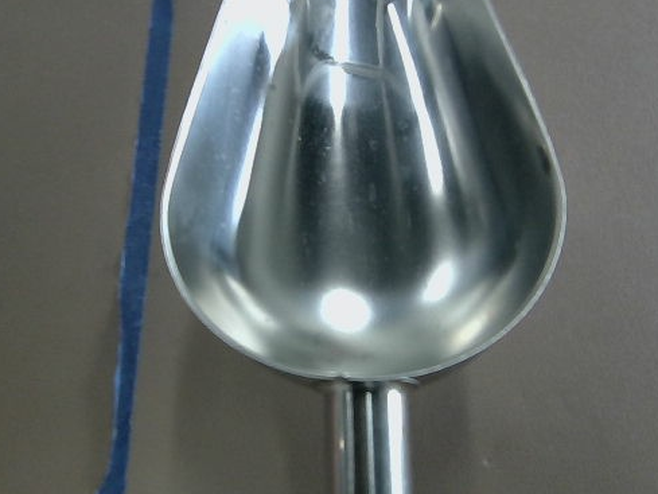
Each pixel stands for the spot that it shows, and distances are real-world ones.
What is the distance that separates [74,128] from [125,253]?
0.057 meters

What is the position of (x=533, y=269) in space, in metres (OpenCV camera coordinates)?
(0.047, 0.005, 0.146)

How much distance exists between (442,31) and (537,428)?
13.2 cm

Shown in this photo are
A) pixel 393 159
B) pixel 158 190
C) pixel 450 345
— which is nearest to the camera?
pixel 450 345

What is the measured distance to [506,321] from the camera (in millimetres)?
142

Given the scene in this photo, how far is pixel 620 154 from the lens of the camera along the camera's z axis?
0.773 ft

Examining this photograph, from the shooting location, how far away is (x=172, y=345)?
0.719 ft

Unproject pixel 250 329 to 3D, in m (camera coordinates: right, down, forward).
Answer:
(-0.019, 0.020, 0.149)

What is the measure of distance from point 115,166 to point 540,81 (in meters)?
0.169

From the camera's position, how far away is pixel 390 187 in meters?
0.167

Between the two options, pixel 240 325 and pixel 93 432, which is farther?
pixel 93 432

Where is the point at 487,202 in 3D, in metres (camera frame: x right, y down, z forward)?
(0.040, -0.011, 0.160)

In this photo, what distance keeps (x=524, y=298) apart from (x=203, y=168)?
0.273 ft

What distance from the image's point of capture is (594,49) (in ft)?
0.810

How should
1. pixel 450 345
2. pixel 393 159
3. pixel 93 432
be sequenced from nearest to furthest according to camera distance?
pixel 450 345, pixel 393 159, pixel 93 432

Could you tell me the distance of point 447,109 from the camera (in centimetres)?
17.4

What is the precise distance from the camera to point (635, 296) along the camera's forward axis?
0.222m

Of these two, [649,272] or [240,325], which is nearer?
[240,325]

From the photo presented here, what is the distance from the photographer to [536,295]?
142mm

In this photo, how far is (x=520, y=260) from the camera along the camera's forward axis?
0.149 m

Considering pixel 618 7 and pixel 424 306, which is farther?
pixel 618 7

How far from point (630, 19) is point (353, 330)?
0.621 ft

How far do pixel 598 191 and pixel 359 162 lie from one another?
0.109 m
